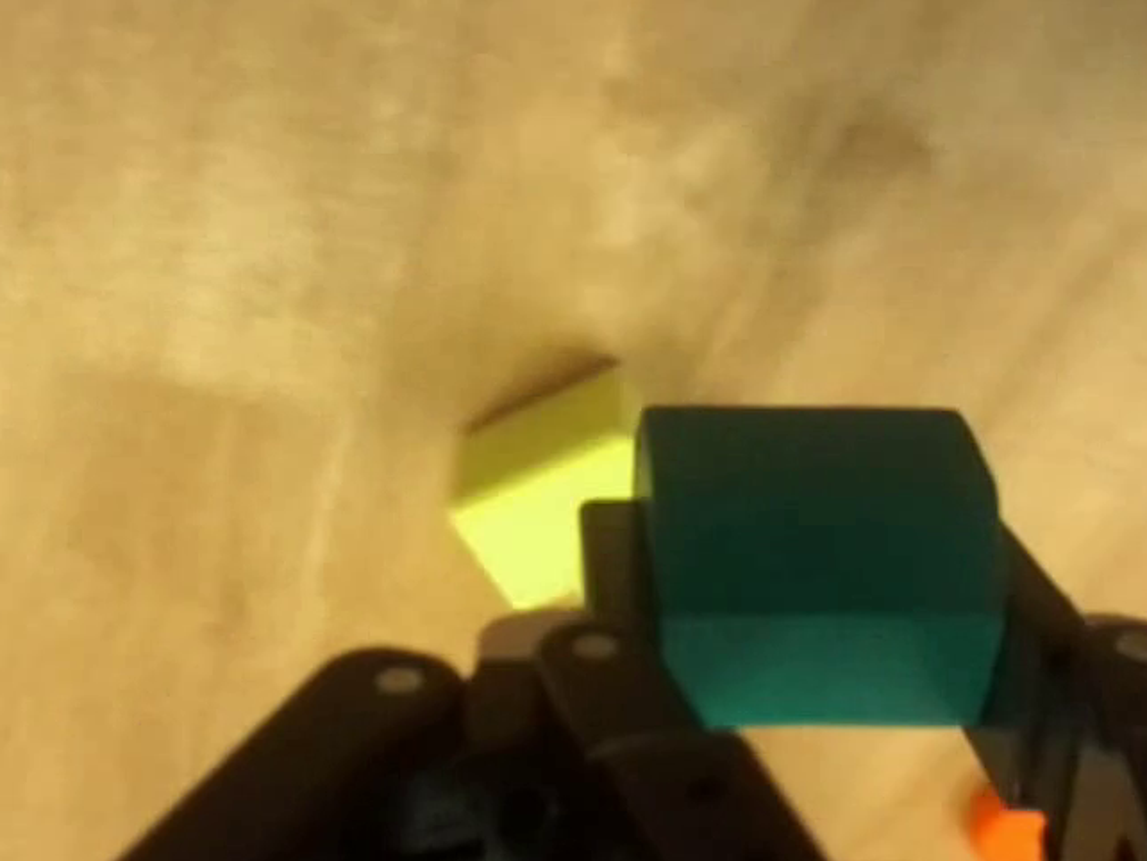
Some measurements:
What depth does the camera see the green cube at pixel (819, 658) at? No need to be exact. around 14cm
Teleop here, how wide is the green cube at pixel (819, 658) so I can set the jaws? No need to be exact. around 4cm
